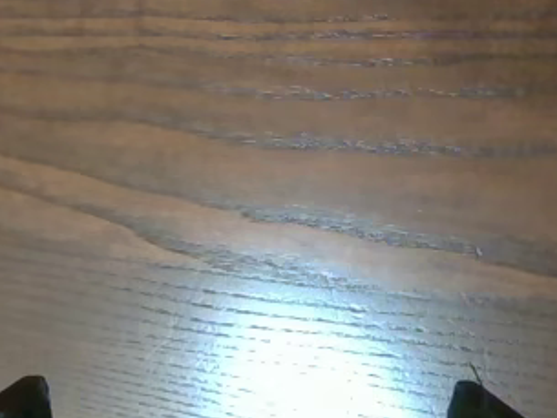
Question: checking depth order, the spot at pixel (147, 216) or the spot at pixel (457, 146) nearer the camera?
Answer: the spot at pixel (457, 146)

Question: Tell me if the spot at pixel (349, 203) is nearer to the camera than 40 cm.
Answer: yes

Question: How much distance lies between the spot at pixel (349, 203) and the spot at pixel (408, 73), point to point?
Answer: 4.5 cm

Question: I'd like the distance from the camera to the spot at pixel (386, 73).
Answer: 18.8 cm

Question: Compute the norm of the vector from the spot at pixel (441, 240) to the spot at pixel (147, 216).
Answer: 10.7 cm

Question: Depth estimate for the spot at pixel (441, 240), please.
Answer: 19.1 cm

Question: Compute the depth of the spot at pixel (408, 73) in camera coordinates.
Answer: 18.6 cm

